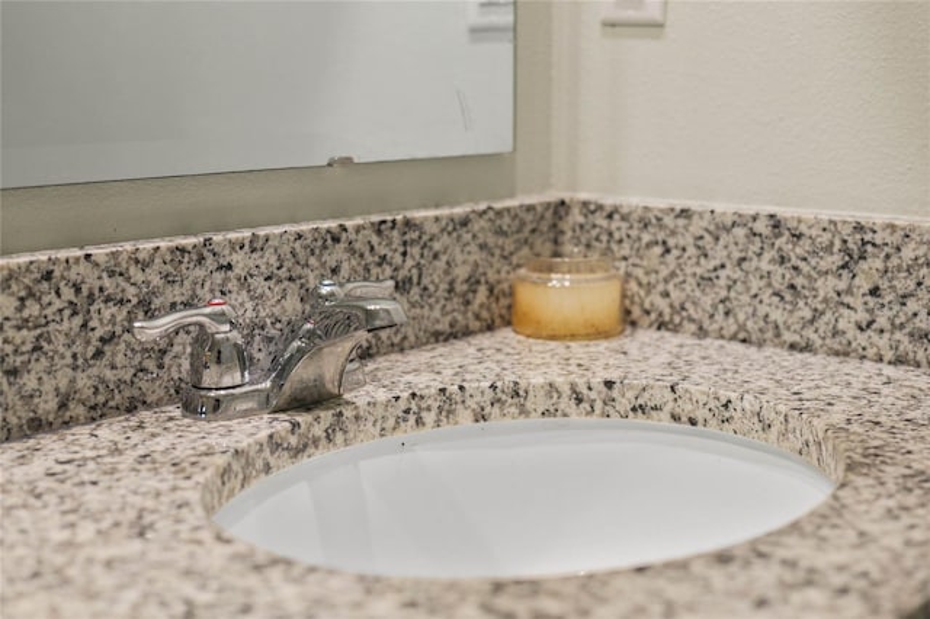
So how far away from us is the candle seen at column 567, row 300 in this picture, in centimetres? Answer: Approximately 145.2 centimetres
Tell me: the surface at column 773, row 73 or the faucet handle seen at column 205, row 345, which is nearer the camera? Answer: The faucet handle seen at column 205, row 345
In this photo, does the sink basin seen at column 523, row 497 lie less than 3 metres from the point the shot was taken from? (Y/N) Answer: Y
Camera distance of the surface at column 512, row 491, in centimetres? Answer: Approximately 127.3 centimetres
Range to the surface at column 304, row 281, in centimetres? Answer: Approximately 133.8 centimetres
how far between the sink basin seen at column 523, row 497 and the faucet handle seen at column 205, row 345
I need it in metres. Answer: Approximately 0.243 metres
